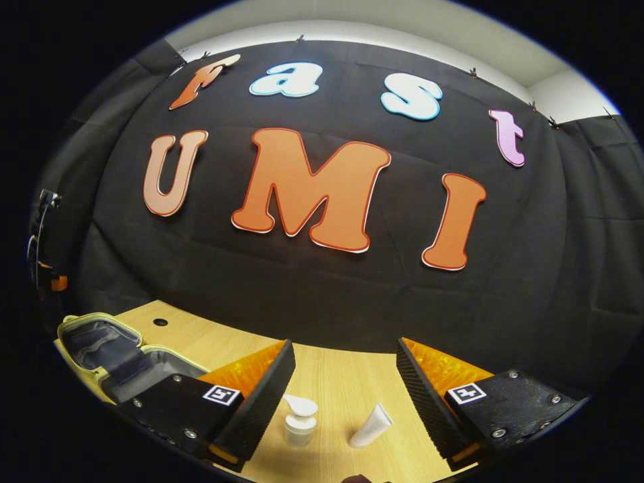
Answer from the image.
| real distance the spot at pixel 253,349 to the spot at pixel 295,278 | 292 mm |
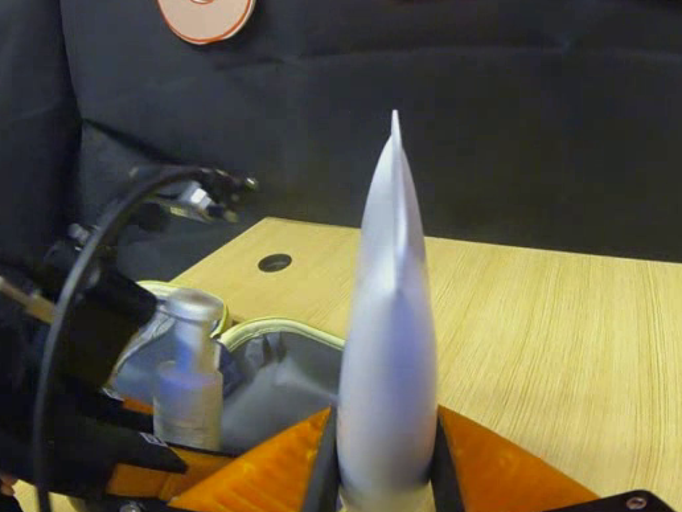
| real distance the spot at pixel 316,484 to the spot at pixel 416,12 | 486 mm |
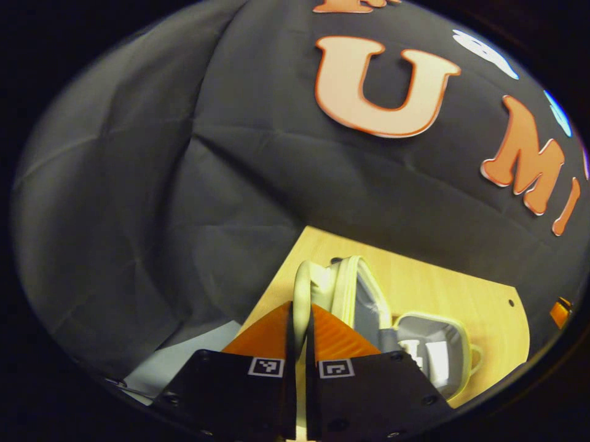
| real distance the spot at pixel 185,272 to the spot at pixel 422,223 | 828 mm |
